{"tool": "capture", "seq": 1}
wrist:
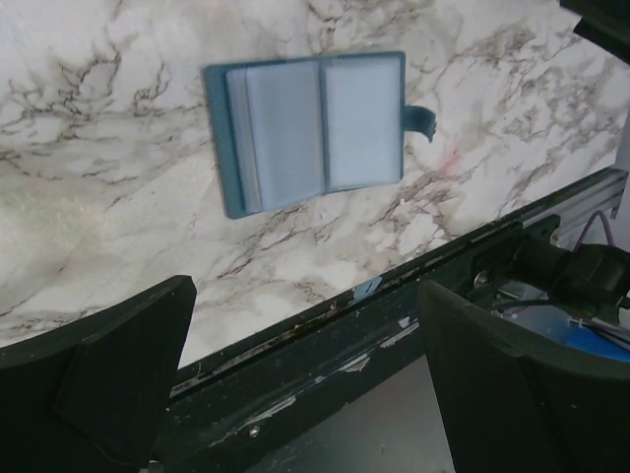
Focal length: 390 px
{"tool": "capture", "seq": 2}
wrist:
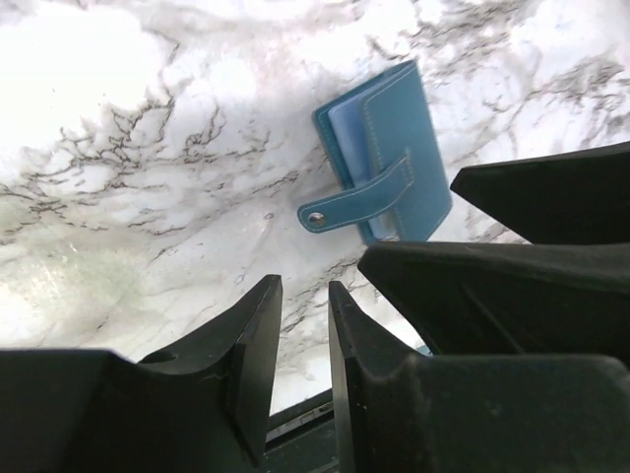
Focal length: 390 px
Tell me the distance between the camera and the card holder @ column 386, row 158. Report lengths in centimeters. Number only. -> 22.0
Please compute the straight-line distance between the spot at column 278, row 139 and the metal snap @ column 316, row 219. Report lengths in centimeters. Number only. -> 5.4
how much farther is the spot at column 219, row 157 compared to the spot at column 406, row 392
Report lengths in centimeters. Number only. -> 18.2
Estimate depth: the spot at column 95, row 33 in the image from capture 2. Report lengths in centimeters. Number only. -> 17.9
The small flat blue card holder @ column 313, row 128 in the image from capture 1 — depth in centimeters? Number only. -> 28.1
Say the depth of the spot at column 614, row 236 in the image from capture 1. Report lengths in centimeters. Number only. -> 71.2
